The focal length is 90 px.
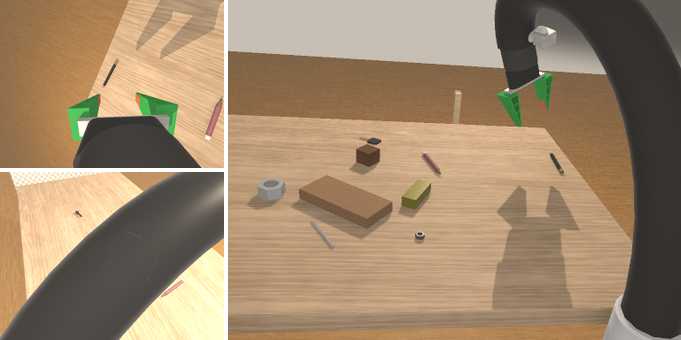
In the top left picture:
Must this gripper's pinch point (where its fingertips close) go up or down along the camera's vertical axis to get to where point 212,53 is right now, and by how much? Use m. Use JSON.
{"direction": "up", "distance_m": 0.093}

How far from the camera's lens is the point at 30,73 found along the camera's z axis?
5.880 ft

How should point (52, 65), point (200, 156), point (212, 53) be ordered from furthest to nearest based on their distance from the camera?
point (52, 65) → point (200, 156) → point (212, 53)

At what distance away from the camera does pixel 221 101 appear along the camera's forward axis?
19.4 centimetres

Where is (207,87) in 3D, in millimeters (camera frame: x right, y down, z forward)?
(219, 7, 201)

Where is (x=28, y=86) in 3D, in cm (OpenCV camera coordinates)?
(-178.3, 5.0, 185.5)

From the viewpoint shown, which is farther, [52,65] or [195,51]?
[52,65]

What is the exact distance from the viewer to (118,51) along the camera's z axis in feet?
0.856

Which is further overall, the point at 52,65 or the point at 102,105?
the point at 52,65

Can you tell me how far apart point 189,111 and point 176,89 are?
6.1 centimetres

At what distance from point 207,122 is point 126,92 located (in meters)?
0.201

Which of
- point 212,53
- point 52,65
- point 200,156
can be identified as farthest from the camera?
point 52,65

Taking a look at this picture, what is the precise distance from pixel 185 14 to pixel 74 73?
1.446 m

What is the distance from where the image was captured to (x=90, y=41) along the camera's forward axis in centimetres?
127.5

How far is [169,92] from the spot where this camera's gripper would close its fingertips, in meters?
0.148

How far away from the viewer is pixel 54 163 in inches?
71.06

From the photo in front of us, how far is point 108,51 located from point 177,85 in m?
0.213

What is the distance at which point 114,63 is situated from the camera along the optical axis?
0.258 m

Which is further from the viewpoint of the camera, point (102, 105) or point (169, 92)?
point (102, 105)

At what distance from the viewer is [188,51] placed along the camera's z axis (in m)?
0.206

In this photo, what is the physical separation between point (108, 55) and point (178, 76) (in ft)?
0.656

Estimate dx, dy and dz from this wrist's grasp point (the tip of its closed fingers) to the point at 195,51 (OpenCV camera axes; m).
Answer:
(0.182, -0.101, 0.031)

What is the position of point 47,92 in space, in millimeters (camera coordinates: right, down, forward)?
(-1254, 165, 1680)

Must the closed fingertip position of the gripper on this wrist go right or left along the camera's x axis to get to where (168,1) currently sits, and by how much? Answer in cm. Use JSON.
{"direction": "right", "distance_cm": 12.4}

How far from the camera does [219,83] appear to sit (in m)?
0.193

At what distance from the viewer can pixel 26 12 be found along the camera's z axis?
1.666 meters

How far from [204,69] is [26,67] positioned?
8.468ft
